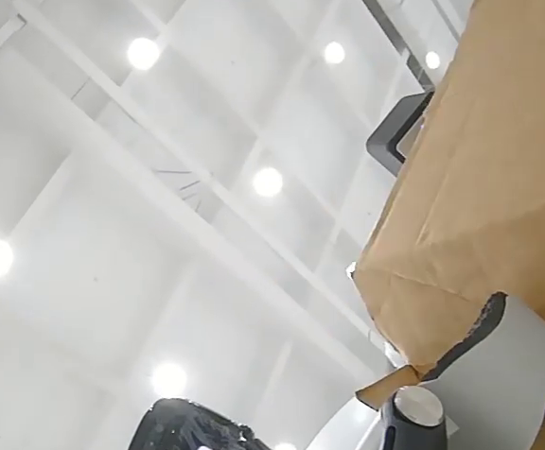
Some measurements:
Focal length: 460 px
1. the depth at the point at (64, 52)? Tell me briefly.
Looks like 14.7 ft.
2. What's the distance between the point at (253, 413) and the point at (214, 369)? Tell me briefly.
The distance is about 2.3 ft.
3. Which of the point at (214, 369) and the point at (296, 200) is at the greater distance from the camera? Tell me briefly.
the point at (296, 200)
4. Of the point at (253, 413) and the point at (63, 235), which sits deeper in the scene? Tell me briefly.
The point at (253, 413) is more distant.
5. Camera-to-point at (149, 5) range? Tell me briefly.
16.6 ft.
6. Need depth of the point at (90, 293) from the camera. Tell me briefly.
About 14.0 ft from the camera.
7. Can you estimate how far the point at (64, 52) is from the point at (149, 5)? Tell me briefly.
Approximately 3.7 ft.
